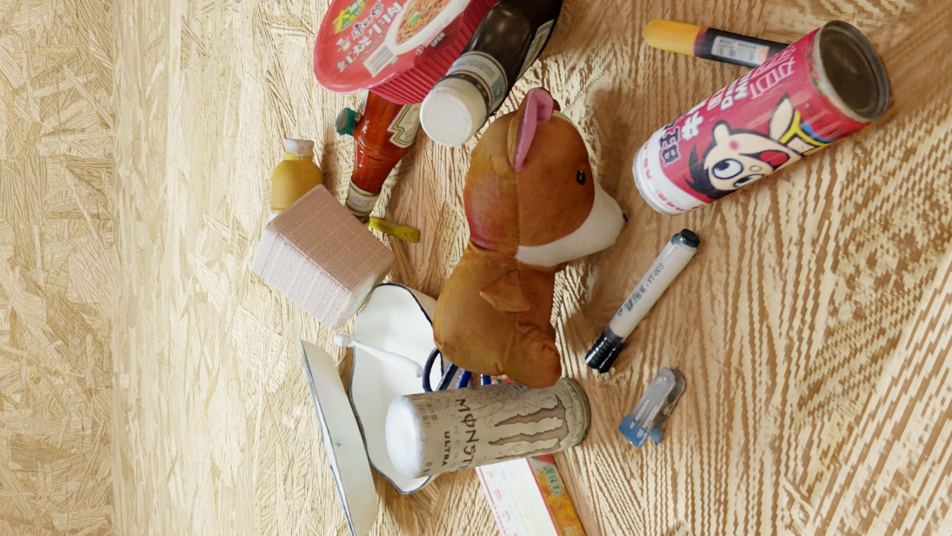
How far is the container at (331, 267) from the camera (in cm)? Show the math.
Endpoints: (268, 222), (364, 302)
Real span ≈ 12.8 cm
Apparent span = √((364 − 268)² + (302 − 222)²) = 125 px
Focal length ≈ 800 px
Depth = focal length × real span ÷ apparent span = 800 × 12.8 ÷ 125 = 81.9 cm
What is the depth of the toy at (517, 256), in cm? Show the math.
Endpoints: (542, 87), (475, 374)
Real span ≈ 20.4 cm
Apparent span = √((542 − 475)² + (374 − 87)²) = 295 px
Depth = focal length × real span ÷ apparent span = 800 × 20.4 ÷ 295 = 55.3 cm
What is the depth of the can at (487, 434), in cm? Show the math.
Endpoints: (384, 439), (590, 414)
Real span ≈ 15.1 cm
Apparent span = √((590 − 384)² + (439 − 414)²) = 208 px
Depth = focal length × real span ÷ apparent span = 800 × 15.1 ÷ 208 = 58.1 cm
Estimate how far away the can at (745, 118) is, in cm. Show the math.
Endpoints: (639, 194), (877, 55)
Real span ≈ 15.0 cm
Apparent span = √((877 − 639)² + (194 − 55)²) = 276 px
Depth = focal length × real span ÷ apparent span = 800 × 15.0 ÷ 276 = 43.5 cm
